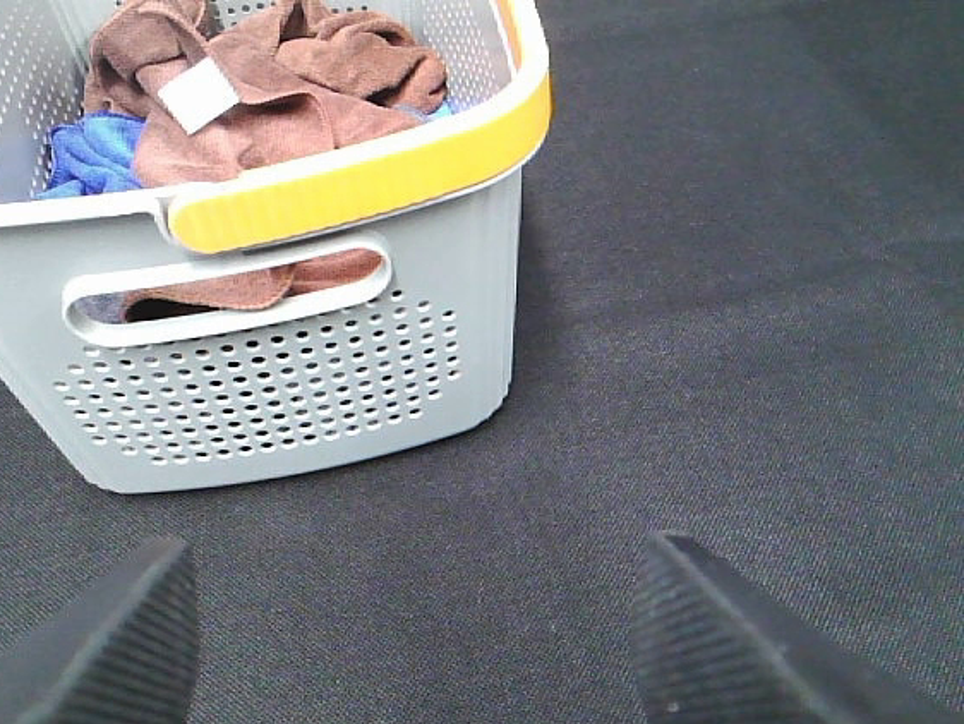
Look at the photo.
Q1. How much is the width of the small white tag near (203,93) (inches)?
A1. Something like 1.3in.

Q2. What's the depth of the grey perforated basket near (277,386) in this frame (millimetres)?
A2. 371mm from the camera.

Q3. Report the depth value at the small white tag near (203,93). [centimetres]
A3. 44.7cm, roughly.

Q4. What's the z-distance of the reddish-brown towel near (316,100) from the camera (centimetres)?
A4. Roughly 45.1cm from the viewpoint.

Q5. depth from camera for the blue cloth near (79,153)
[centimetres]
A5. It's 48.8cm away.

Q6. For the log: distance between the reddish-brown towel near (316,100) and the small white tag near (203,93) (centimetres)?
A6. Approximately 5.9cm.

